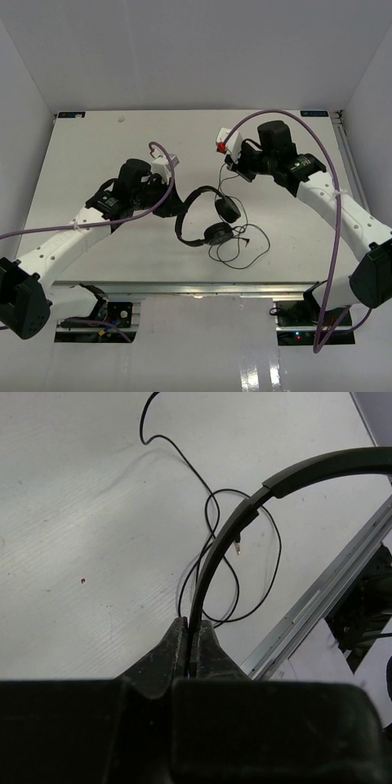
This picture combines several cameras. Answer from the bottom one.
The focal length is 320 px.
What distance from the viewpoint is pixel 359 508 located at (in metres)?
0.531

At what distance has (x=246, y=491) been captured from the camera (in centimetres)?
41.4

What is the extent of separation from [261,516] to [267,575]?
3.09 inches

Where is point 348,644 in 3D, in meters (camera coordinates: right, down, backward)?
(0.238, 0.087, -0.487)

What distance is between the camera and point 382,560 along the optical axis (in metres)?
0.540

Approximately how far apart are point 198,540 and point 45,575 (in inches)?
6.54

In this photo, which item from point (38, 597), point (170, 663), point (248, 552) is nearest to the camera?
point (170, 663)

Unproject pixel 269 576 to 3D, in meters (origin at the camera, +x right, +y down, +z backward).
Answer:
(0.098, -0.016, -0.423)

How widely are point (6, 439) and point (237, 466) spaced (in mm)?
254

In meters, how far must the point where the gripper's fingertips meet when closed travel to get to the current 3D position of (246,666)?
0.266

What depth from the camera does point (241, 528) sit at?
114 millimetres

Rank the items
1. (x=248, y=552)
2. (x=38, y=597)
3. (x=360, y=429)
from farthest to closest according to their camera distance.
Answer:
(x=360, y=429)
(x=248, y=552)
(x=38, y=597)

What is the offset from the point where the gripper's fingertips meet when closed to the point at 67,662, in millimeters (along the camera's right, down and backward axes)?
(-118, 51, -148)

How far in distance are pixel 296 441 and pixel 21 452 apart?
363 millimetres

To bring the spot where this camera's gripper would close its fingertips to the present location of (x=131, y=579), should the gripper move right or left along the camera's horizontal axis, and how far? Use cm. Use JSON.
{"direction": "left", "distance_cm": 6.6}

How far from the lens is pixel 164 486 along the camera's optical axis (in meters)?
0.358

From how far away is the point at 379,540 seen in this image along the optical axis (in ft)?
1.790

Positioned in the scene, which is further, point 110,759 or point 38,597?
point 38,597

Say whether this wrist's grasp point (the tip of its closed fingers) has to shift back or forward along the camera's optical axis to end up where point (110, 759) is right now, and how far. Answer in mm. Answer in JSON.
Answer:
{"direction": "back", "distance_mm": 112}

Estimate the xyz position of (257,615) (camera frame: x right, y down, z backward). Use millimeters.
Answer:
(79, 35, -409)

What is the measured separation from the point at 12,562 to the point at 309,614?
0.370 metres

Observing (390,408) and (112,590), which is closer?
(112,590)

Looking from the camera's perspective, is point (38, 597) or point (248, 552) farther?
point (248, 552)

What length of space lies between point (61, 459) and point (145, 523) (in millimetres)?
98

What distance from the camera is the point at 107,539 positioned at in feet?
1.062

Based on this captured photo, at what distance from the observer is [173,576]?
0.356 meters

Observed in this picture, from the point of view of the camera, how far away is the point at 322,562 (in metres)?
0.475
